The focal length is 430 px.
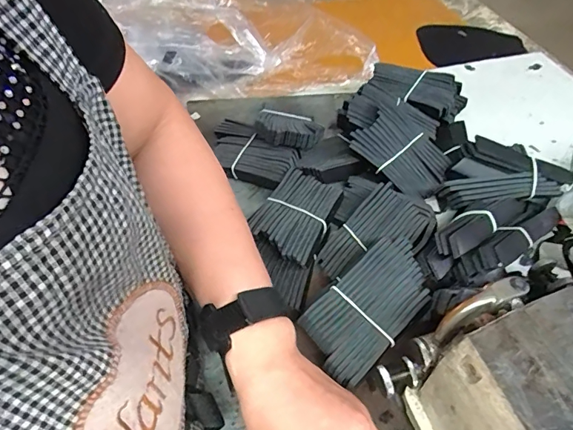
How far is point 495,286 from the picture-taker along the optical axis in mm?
274

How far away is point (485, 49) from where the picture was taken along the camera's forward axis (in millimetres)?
822

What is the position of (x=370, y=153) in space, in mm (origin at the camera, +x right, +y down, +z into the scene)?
(93, -67, 466)

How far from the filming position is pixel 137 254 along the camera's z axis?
8.67 inches

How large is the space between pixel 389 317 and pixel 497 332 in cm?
10.4

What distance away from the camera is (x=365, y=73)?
0.679m

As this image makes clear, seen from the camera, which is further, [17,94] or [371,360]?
[371,360]

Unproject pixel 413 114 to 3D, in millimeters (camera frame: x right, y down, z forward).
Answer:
(154, -122, 511)

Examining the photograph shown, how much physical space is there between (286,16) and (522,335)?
2.143 feet

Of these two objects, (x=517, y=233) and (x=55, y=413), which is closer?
(x=55, y=413)

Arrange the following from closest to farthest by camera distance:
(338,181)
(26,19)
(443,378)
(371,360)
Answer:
(26,19) → (443,378) → (371,360) → (338,181)

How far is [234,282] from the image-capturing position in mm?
291

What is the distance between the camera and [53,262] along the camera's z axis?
15.7 cm

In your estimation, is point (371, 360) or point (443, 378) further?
point (371, 360)

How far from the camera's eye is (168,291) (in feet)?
0.853

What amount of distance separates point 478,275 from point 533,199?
0.474ft

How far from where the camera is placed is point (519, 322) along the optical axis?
0.820 ft

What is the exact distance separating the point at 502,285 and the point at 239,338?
176 mm

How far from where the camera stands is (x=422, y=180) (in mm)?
479

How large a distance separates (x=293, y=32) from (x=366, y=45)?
13.2 cm

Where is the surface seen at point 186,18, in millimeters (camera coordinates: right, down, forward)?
(-148, -291, 633)

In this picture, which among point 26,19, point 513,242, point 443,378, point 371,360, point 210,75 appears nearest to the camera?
point 26,19

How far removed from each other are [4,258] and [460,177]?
1.405 feet
